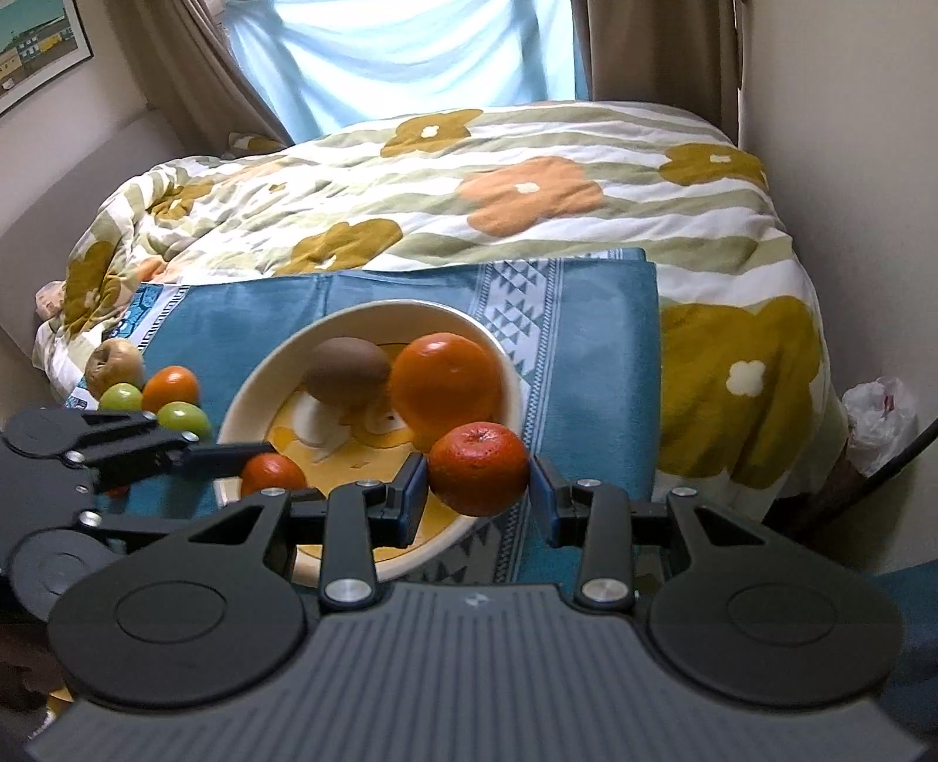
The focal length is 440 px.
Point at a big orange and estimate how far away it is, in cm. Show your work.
Position in the image: (444, 384)
Edge pixels: (392, 405), (495, 360)
Size in pixels = √((495 − 392)² + (405 − 360)²) = 112 px
True size ≈ 6.5 cm
Depth = focal length × true size ÷ size in pixels = 440 × 6.5 ÷ 112 = 25.5 cm
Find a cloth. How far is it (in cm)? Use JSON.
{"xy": [587, 374], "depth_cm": 27.4}
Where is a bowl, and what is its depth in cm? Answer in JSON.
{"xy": [337, 445], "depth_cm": 27.6}
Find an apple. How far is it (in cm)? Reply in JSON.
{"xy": [115, 361], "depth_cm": 33.0}
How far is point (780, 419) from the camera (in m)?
0.421
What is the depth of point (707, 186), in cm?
68.5
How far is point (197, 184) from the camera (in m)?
1.217
